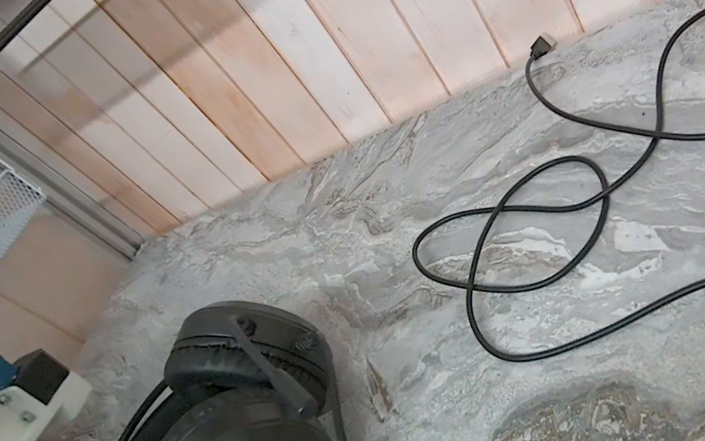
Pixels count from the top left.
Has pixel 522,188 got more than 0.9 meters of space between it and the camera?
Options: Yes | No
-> No
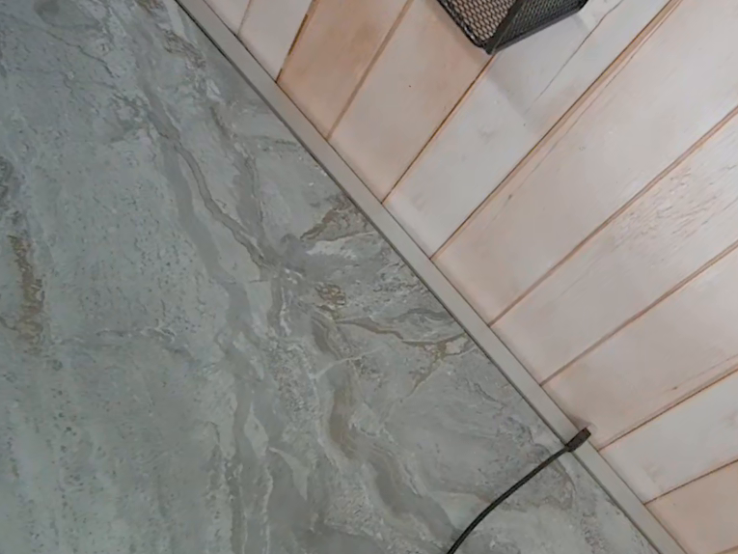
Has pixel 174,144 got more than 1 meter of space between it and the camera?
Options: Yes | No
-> No
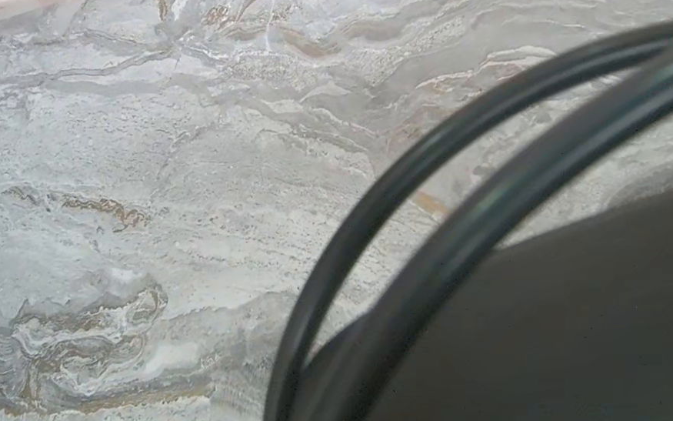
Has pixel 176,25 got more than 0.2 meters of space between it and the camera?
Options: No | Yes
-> Yes
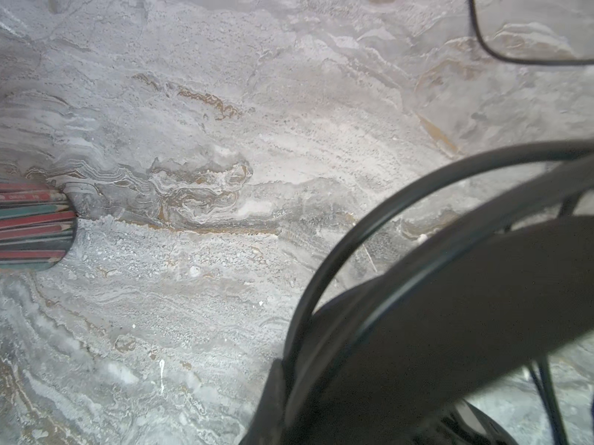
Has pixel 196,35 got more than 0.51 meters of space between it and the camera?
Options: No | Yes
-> No
